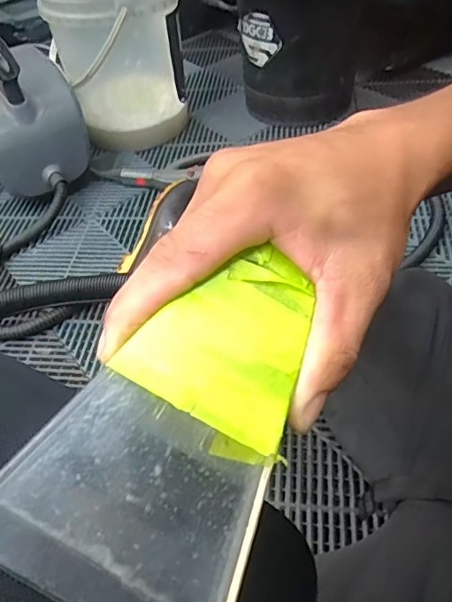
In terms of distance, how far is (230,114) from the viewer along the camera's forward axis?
4.068 ft

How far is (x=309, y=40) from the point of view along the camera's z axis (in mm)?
1100

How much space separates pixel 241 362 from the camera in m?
0.18

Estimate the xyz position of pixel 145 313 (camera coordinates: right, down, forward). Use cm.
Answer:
(-2.9, 0.4, 18.3)

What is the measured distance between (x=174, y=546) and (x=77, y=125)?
3.251 ft

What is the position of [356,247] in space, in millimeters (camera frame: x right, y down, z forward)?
(50, -20, 198)

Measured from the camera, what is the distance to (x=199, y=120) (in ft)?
3.99

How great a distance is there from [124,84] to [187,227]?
3.215 feet

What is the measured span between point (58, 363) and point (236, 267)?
665 millimetres

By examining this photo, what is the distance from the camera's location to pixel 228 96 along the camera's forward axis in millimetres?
1298

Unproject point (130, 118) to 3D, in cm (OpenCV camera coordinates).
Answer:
(-20.8, -39.7, 111.6)

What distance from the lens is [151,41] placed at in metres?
1.03

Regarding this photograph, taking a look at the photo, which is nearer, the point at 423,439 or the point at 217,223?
the point at 217,223

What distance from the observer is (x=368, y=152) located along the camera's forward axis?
0.702 ft

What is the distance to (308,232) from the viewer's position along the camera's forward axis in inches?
7.60

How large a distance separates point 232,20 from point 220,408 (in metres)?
1.50

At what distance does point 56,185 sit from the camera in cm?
100.1

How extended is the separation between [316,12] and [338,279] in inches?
39.22

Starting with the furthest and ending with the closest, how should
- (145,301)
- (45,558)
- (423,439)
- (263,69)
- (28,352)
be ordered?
1. (263,69)
2. (28,352)
3. (423,439)
4. (145,301)
5. (45,558)

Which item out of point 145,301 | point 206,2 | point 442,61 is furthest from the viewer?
point 206,2

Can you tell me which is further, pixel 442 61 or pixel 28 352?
pixel 442 61

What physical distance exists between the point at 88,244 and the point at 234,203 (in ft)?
2.79

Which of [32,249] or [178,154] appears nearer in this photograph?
[32,249]
